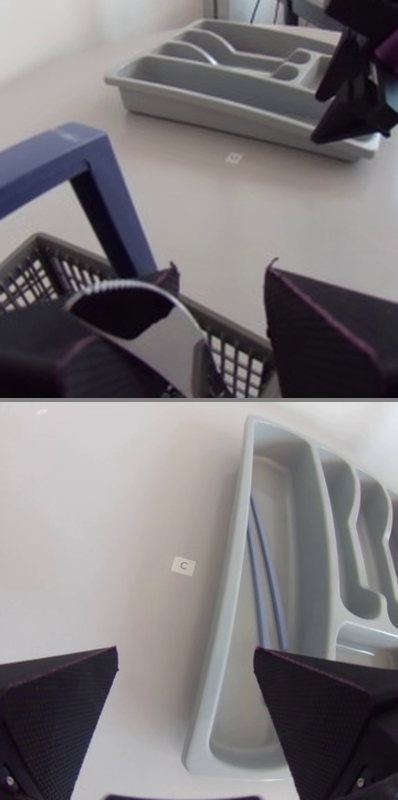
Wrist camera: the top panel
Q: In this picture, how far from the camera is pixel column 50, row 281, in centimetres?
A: 22.3 centimetres
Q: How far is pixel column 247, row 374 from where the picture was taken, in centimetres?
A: 17.4 centimetres
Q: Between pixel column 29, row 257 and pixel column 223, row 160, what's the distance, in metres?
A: 0.283 metres
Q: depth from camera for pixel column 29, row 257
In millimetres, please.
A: 206 millimetres
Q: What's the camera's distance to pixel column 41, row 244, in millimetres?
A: 209 millimetres
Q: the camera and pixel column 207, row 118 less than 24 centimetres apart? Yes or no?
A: no
